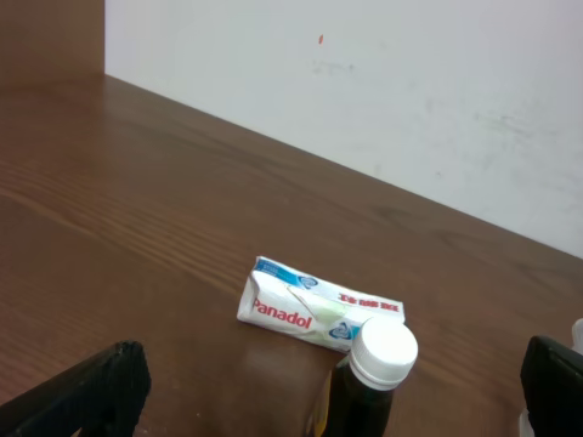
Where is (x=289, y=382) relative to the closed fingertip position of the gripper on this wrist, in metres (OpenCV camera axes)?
(-0.008, 0.084, 0.189)

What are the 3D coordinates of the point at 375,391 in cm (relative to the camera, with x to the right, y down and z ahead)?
(4.0, 8.2, 18.2)

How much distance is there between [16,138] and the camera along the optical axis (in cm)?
47.6

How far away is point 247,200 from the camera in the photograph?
0.478 metres

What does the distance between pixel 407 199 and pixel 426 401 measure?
1.140ft

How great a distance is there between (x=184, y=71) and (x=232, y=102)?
0.096m

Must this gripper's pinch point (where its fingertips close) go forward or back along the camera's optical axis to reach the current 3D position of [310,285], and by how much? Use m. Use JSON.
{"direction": "forward", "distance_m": 0.206}

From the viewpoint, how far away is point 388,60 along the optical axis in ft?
1.778

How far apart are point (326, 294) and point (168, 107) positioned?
492 mm

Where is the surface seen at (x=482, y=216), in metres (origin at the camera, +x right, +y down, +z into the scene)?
(0.297, -0.003, 0.589)

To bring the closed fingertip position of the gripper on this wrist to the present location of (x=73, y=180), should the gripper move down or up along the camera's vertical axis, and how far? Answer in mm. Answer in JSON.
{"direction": "up", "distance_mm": 74}

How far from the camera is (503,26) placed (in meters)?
0.475

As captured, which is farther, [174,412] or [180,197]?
[180,197]

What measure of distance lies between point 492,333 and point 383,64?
14.95 inches

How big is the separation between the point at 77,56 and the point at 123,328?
54.3 cm

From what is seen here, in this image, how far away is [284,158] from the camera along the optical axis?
605mm

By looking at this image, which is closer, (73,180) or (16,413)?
(16,413)

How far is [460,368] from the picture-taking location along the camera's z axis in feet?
1.080

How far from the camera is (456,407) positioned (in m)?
0.295

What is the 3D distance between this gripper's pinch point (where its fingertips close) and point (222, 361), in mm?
212

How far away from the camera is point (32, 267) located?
322 mm

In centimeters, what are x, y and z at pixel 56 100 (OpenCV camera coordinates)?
(-33.2, -16.8, 58.7)

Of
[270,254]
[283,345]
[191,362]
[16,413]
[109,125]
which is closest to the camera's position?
[16,413]

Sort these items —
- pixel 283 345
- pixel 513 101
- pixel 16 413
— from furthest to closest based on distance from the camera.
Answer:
1. pixel 513 101
2. pixel 283 345
3. pixel 16 413

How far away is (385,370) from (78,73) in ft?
2.295

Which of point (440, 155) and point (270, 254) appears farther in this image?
point (440, 155)

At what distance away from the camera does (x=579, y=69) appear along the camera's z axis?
0.464 metres
